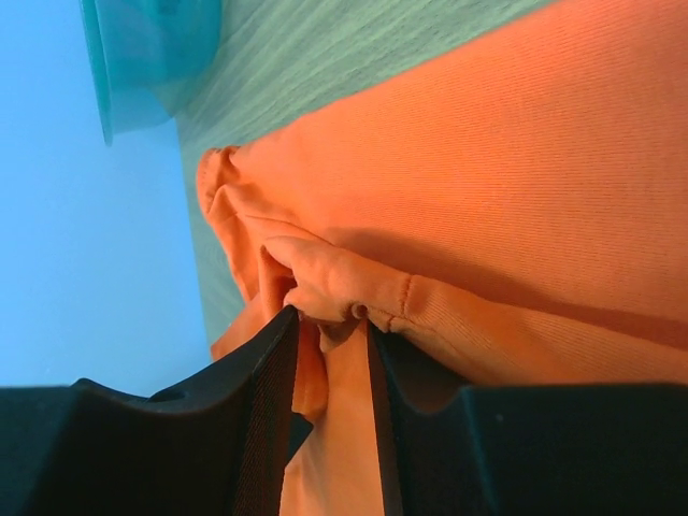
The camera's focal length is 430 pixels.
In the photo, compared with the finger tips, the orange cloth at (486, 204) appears higher.
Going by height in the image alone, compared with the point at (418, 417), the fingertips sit higher.
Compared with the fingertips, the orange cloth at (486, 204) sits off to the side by 3.8 cm right.
